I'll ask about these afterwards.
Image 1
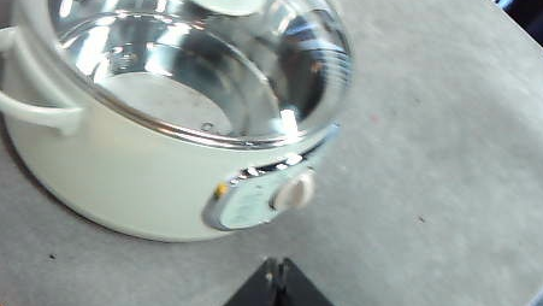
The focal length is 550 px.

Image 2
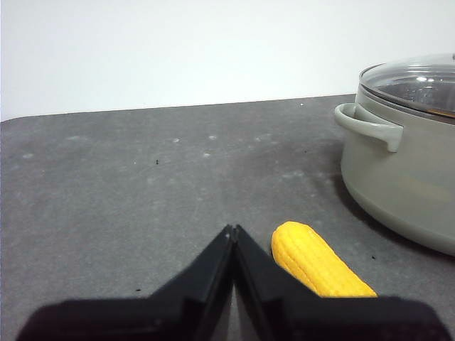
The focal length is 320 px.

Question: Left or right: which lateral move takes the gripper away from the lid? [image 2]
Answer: Left.

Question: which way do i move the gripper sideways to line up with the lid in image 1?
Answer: Left.

